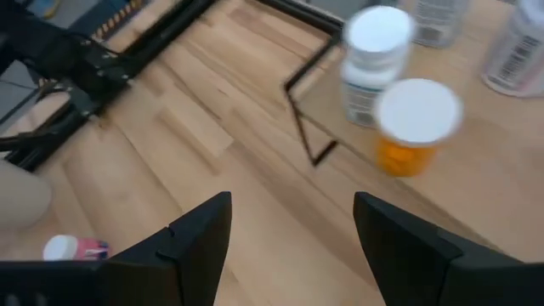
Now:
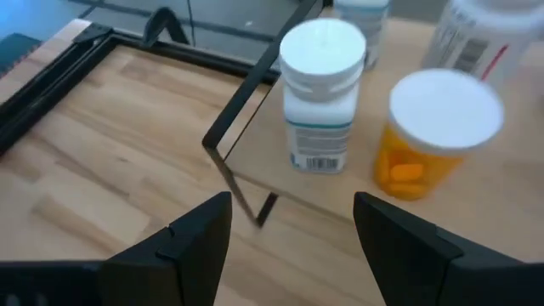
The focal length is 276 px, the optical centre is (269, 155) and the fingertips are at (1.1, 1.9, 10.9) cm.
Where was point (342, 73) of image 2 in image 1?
[384, 52]
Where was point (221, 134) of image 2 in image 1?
[295, 81]
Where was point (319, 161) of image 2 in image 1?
[364, 116]
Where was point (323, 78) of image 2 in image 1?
[371, 54]
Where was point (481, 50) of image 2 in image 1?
[532, 47]
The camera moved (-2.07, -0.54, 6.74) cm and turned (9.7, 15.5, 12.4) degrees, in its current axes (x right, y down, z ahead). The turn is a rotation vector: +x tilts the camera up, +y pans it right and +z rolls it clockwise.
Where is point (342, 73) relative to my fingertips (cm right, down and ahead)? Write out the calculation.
In image 1: (384, 52)
Lens distortion: small
Without the rotation = (384, 52) rotated by (-9.7, -15.5, -12.4) degrees = (284, 95)
Disparity in x = 284 - 342 = -58 px
Pixels from centre = 284 - 269 = 15 px
Depth = (focal length * move right - pixels from centre * move ahead) / disparity = (276 * (-2.07) - 15 * 6.74) / (-58) = (-571.32 - 101.1) / (-58) = -672.42 / (-58) = 11.6 cm
Right of the camera = (x - centre x) * depth / focal length = (342 - 269) * 11.6 / 276 = 3.1 cm
Down from the camera = (y - centre y) * depth / focal length = (73 - 155) * 11.6 / 276 = -3.4 cm
Offset = (right, down, depth) - fingertips = (3.1, -3.4, 11.6) - (1.1, 1.9, 10.9) = (2.0, -5.3, 0.7) cm
Between the fingers? no
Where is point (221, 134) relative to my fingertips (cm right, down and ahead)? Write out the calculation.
In image 1: (295, 81)
Lens distortion: small, but the shift is too small to rely on once the turn is undone
Estimated depth ~ 17.1 cm
Right of the camera = (x - centre x) * depth / focal length = (221 - 269) * 17.1 / 276 = -3.0 cm
Down from the camera = (y - centre y) * depth / focal length = (134 - 155) * 17.1 / 276 = -1.3 cm
Offset = (right, down, depth) - fingertips = (-3.0, -1.3, 17.1) - (1.1, 1.9, 10.9) = (-4.1, -3.2, 6.2) cm
Between the fingers? no
